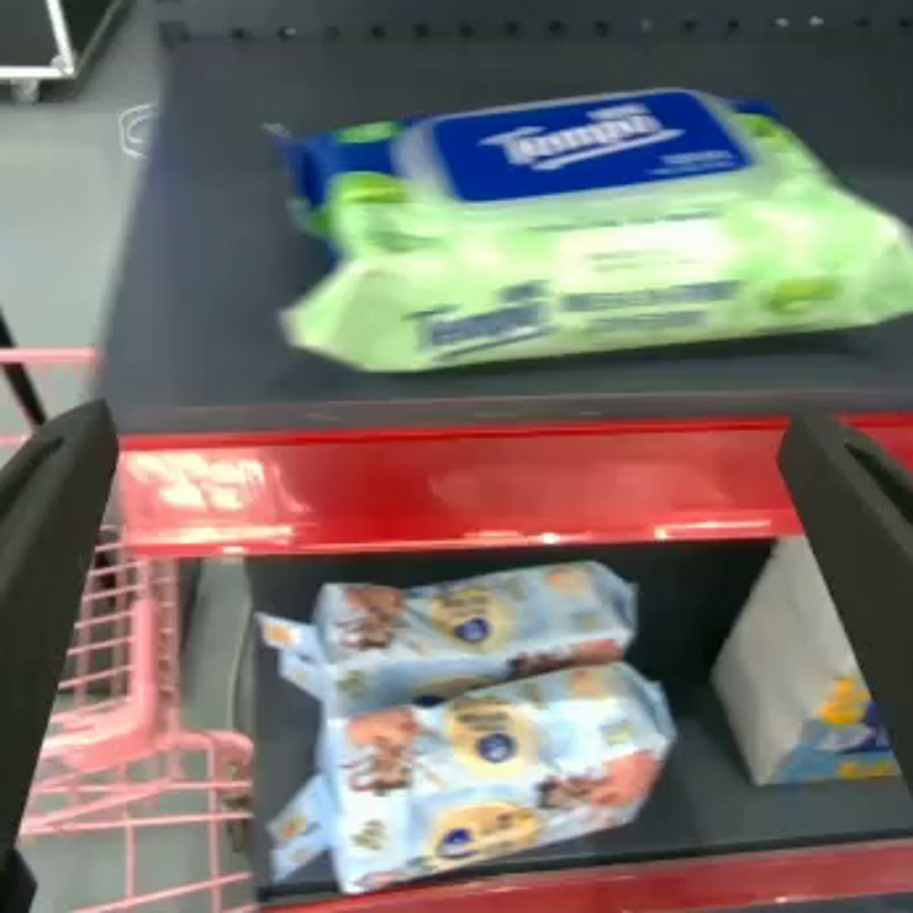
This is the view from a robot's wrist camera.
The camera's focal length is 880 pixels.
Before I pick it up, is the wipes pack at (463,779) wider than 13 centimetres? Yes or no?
no
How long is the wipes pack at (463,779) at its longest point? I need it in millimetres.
269 millimetres
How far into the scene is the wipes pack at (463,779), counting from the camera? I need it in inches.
20.2 inches
